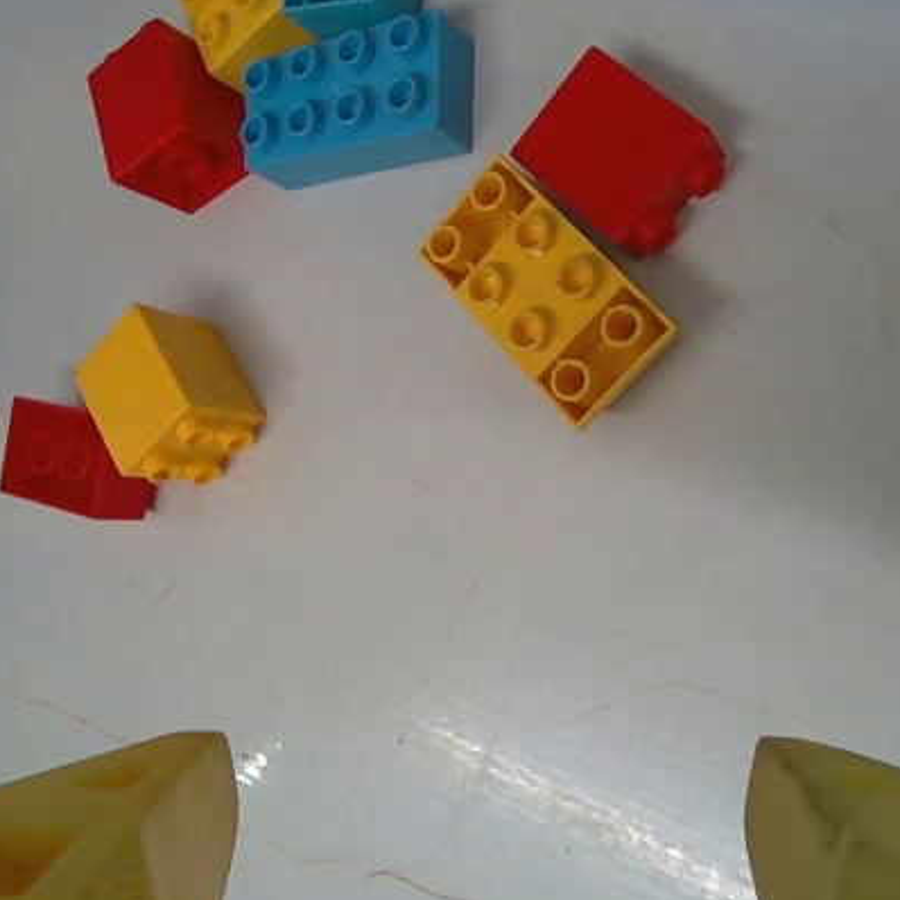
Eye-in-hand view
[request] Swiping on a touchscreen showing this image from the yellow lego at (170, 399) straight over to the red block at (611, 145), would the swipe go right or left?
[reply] right
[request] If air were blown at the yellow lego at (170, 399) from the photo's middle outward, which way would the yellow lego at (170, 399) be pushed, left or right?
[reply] left
